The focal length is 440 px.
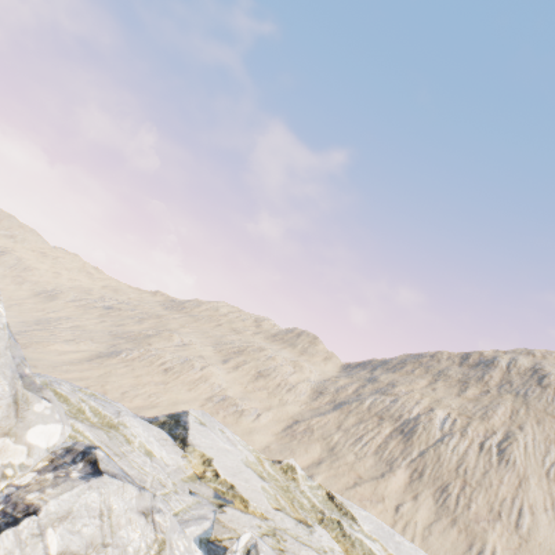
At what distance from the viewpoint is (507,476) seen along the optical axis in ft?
183

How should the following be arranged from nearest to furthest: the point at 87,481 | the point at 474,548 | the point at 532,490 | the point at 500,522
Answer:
1. the point at 87,481
2. the point at 474,548
3. the point at 500,522
4. the point at 532,490

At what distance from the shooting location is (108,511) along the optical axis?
400 inches

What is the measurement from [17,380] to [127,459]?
312 inches

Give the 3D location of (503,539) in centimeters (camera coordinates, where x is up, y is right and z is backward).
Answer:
(-2825, 2468, -4684)

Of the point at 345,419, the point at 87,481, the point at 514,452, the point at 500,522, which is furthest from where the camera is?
the point at 345,419

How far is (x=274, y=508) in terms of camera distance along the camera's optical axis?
18766 mm

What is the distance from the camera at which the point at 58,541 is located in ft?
30.1

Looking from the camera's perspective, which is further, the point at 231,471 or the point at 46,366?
the point at 46,366

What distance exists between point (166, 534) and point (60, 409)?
3.79 metres

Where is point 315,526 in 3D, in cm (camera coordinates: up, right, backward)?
(-1043, 176, -1909)

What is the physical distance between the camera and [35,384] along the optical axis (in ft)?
36.4

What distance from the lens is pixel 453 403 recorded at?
2956 inches

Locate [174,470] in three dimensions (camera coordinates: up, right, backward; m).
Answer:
(-7.52, -3.85, -18.37)

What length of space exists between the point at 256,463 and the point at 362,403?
59778 mm

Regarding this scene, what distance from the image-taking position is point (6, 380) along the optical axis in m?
10.2

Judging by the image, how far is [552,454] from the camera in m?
59.2

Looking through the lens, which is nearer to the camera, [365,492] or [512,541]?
[512,541]

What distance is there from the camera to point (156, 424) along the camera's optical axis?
76.2ft

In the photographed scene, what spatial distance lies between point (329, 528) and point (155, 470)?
8.35 metres

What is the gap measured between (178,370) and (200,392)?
7.37 m

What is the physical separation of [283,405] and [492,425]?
35197 millimetres

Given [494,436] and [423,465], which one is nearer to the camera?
[423,465]
